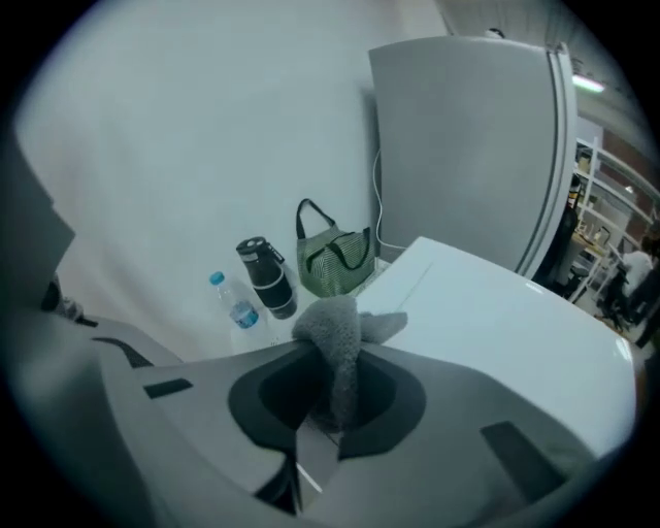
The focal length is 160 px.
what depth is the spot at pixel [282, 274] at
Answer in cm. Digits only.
38.3

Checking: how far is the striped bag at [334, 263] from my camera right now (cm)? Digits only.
40.0

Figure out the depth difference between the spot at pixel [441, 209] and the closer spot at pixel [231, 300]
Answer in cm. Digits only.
10.9

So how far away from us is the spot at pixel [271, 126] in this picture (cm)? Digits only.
31.6

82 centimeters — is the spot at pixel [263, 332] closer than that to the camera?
Yes.

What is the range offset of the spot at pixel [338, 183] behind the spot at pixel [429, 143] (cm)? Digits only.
18.7

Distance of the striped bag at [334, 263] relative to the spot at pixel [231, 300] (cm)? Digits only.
27.1

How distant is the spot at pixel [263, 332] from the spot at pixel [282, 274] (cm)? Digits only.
17.3

